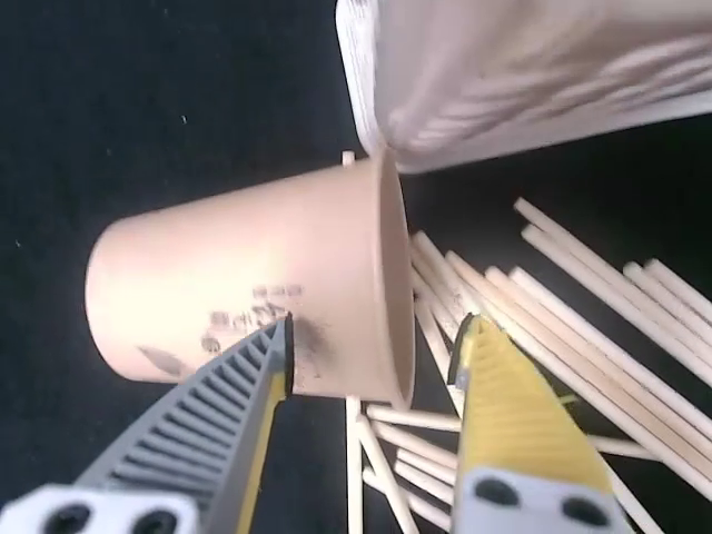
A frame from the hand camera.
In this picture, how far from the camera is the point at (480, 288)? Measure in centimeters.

About 18.8cm.

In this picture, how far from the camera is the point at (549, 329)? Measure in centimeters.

About 18.8cm.

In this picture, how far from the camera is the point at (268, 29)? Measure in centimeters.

About 18.5cm.

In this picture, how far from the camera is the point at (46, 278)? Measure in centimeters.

About 19.4cm.

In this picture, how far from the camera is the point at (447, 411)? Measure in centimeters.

About 19.4cm.

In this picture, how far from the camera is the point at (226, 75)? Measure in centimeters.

About 18.5cm.

